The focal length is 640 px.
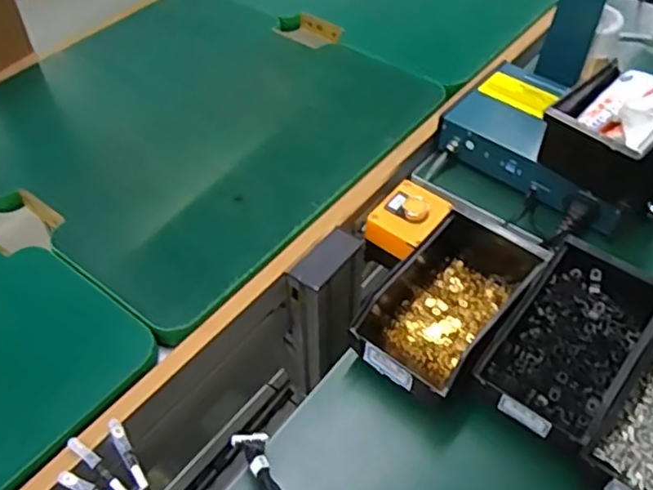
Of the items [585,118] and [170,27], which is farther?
[170,27]

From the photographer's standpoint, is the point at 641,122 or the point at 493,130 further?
the point at 493,130

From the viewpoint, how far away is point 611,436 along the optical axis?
1.706ft

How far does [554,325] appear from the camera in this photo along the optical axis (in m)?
0.57

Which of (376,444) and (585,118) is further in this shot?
(585,118)

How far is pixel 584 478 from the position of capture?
0.53 m

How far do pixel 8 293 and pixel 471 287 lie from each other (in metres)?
0.46

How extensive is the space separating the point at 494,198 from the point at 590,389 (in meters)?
0.29

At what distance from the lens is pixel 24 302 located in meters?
0.62

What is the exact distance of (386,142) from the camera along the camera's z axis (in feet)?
2.60

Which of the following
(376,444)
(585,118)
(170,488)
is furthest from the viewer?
(170,488)

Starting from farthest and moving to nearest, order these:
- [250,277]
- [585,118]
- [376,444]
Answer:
[585,118] > [250,277] > [376,444]

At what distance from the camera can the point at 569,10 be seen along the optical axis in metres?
0.81

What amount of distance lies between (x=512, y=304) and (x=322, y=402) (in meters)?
0.19

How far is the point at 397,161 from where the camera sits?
29.72 inches

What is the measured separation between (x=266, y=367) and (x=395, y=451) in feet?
1.41

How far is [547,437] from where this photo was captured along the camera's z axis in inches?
21.18

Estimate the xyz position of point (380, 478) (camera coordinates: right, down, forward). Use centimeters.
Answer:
(4.6, 20.0, 54.8)

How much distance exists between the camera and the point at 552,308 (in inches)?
22.85

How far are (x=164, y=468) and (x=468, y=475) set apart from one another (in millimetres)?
494

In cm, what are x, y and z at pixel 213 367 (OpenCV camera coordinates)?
(-11.0, 11.9, 61.7)

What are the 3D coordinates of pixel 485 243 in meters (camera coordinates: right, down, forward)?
(0.170, -0.001, 0.691)
